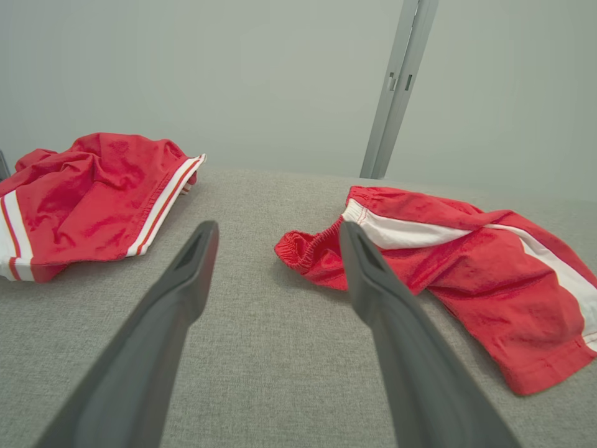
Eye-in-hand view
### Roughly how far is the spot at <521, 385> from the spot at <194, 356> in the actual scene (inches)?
8.5 in

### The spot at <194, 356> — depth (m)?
0.195 m

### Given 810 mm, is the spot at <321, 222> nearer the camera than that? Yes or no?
yes

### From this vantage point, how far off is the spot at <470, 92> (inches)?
24.2 in

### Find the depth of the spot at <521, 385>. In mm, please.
209 mm

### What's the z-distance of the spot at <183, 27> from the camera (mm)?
496 mm

